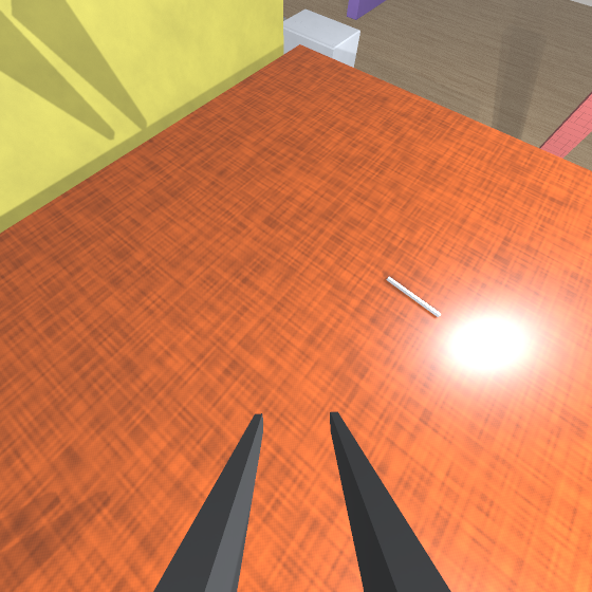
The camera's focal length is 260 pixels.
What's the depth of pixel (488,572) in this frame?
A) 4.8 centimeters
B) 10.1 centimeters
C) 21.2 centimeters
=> C) 21.2 centimeters
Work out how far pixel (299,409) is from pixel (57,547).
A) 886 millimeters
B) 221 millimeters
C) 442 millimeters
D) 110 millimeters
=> B) 221 millimeters
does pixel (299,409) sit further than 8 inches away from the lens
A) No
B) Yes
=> B) Yes
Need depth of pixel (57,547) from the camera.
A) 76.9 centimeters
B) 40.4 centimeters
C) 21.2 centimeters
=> C) 21.2 centimeters
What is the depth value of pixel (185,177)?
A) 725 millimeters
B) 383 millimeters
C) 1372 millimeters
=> B) 383 millimeters
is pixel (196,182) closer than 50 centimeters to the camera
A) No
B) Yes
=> B) Yes
